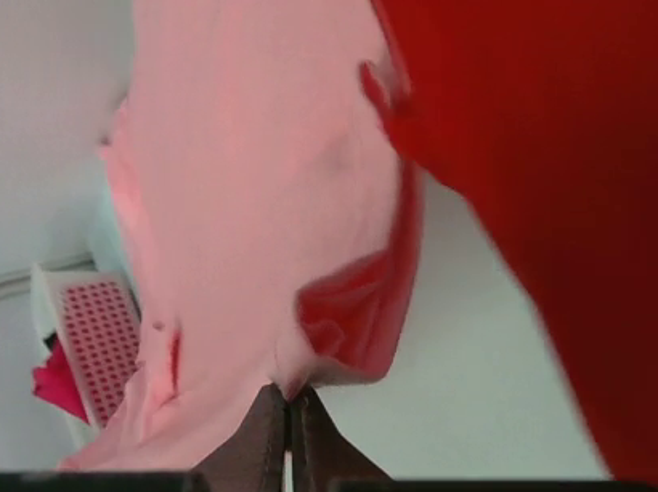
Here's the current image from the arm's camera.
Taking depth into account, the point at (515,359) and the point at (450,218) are 0.078 m apart.
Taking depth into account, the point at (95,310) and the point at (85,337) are 0.037 m apart.
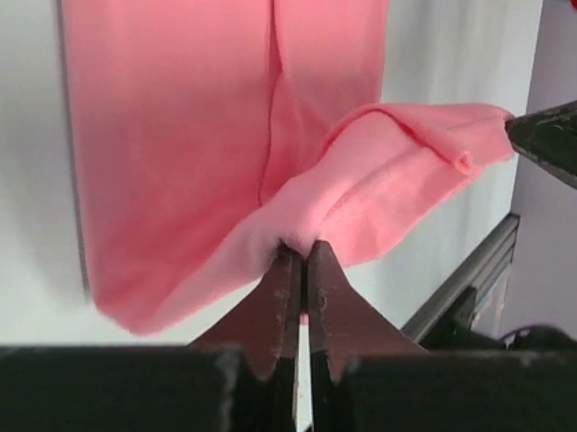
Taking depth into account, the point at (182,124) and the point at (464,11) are 0.325 m apart.
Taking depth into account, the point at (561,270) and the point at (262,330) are 0.816 m apart.
